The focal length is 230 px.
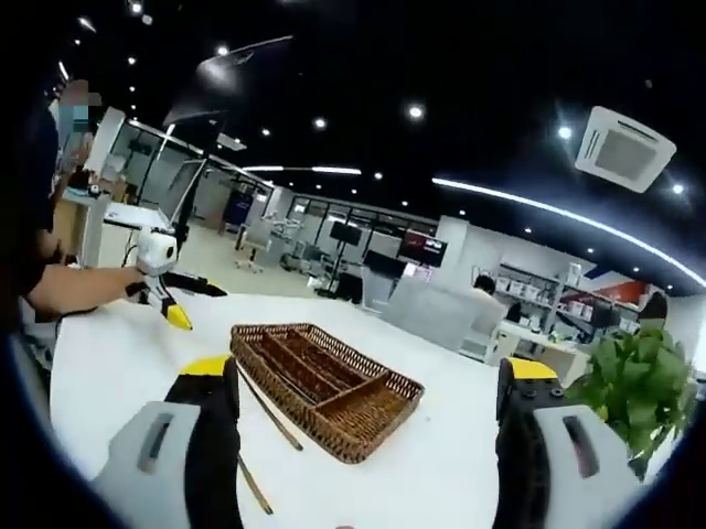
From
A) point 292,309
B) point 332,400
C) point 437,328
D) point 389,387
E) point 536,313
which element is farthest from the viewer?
point 536,313

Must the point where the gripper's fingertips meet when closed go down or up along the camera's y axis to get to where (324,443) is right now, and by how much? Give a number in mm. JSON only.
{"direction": "down", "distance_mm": 203}

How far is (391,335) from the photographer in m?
0.902

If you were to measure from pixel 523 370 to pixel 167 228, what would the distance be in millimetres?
814

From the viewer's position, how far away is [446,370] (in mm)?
677

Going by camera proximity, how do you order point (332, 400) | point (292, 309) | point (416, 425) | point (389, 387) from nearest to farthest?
point (332, 400) < point (416, 425) < point (389, 387) < point (292, 309)

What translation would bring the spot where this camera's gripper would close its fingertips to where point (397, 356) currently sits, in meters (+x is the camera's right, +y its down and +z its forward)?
(0.092, 0.270, 0.572)

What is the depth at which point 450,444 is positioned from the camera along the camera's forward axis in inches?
12.00

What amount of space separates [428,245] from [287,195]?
4053mm

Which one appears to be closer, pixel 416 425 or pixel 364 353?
pixel 416 425

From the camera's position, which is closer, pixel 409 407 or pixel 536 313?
pixel 409 407

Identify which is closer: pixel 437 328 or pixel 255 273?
pixel 437 328

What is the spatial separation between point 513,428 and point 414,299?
1.159 m

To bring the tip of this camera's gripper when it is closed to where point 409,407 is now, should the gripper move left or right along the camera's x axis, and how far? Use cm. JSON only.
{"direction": "right", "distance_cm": 6.7}

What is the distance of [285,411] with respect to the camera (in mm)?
286

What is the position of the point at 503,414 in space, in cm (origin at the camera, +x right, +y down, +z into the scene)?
(5.3, 6.1, 6.2)

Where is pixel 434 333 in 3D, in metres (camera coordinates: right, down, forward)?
(0.330, 0.374, 1.047)

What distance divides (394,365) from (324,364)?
25.1 cm

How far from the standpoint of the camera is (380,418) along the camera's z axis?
34.3 cm

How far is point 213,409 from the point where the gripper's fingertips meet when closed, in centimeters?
9.7

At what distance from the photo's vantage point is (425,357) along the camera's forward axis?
760 mm

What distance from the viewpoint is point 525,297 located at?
12.591ft

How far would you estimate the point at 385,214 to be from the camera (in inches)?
218.64

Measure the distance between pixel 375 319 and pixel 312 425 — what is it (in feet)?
2.784

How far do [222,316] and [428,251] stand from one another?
9.056 ft

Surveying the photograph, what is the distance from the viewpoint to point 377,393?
425 millimetres

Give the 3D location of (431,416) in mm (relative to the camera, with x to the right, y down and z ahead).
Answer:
(141, 341, 395)
